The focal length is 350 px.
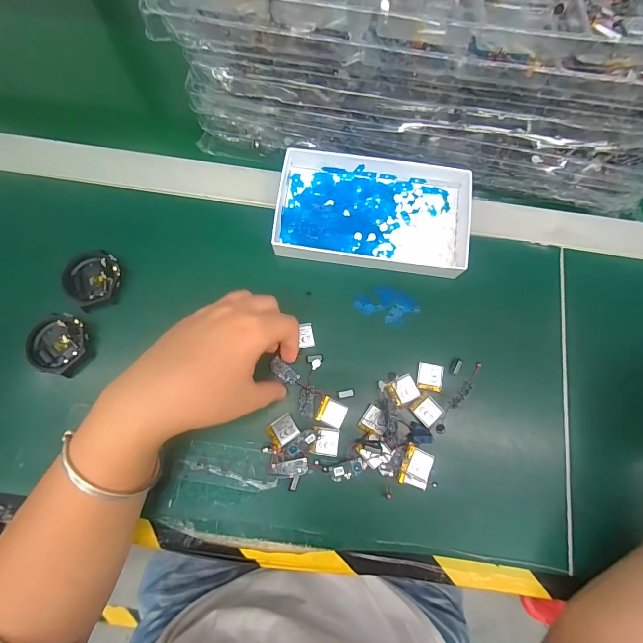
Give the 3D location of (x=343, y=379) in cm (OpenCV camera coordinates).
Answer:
(1.9, 5.0, 30.3)

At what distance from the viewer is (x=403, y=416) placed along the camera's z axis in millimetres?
303

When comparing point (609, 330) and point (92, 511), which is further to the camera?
point (609, 330)

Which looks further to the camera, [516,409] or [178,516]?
[516,409]

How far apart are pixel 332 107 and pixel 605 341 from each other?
0.379 meters

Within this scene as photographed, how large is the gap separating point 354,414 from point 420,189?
22.7cm

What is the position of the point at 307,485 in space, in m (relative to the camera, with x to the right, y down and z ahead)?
(-0.012, 0.134, 0.282)

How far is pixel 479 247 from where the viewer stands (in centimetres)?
33.6

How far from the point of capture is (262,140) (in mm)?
348

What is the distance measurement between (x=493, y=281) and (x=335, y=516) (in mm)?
252

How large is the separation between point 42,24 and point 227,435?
73.2cm

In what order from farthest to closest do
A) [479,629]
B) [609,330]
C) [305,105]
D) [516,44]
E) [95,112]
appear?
[479,629] → [95,112] → [609,330] → [305,105] → [516,44]

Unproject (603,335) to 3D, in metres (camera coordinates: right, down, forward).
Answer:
(0.312, 0.015, 0.383)

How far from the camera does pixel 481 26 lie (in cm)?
26.7

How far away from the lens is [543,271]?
331 mm

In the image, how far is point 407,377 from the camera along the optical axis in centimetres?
30.1

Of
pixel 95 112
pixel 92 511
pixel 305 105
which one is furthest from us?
pixel 95 112

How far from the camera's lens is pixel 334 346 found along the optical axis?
309mm

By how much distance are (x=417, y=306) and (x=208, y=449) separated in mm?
222

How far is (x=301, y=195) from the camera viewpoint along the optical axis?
0.341m

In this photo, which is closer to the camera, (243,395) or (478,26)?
(243,395)

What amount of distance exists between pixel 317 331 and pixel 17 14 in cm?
69.1

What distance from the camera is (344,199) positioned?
1.115ft
